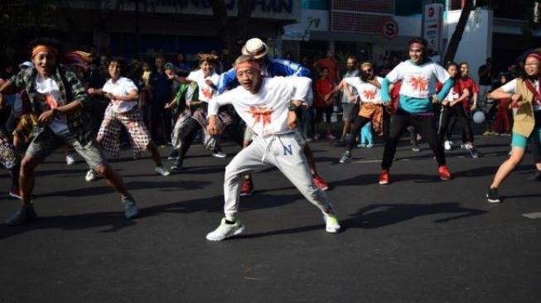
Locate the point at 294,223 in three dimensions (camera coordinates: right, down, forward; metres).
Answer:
(0.23, 0.69, 6.16)

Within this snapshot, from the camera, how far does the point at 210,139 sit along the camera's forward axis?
31.9 ft

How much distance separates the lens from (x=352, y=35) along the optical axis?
92.9 ft

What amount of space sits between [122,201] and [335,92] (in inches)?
202

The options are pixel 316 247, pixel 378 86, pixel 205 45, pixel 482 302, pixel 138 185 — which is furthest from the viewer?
pixel 205 45

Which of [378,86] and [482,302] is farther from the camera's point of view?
[378,86]

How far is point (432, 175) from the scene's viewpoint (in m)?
9.10

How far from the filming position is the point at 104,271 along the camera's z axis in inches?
184

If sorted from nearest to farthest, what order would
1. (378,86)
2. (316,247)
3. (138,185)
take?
(316,247) < (138,185) < (378,86)

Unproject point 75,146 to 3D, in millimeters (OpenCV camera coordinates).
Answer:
(-1860, -44, 6180)

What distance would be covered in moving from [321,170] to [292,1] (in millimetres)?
13065

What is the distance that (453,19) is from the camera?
30.2m

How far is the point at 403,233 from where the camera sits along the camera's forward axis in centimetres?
577

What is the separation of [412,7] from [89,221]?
2675 cm

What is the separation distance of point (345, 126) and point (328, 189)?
5086mm

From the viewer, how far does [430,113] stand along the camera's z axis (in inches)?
336

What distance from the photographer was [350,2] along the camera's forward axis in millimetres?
27969

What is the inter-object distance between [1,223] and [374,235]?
140 inches

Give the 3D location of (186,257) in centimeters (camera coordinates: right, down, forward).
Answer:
(-65, 82, 505)

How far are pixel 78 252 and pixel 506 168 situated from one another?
4.52m

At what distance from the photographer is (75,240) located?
5.57 meters

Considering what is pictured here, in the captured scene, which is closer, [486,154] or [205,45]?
[486,154]

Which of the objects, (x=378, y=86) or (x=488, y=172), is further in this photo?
(x=378, y=86)
